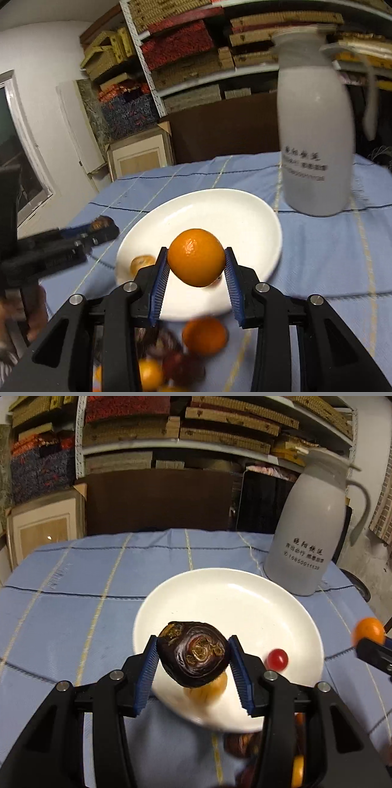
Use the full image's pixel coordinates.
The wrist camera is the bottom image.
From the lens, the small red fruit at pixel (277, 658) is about twenty centimetres away.
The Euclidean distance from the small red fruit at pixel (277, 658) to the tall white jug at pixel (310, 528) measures twenty-three centimetres.
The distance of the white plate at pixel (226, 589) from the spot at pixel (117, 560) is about twenty-four centimetres.
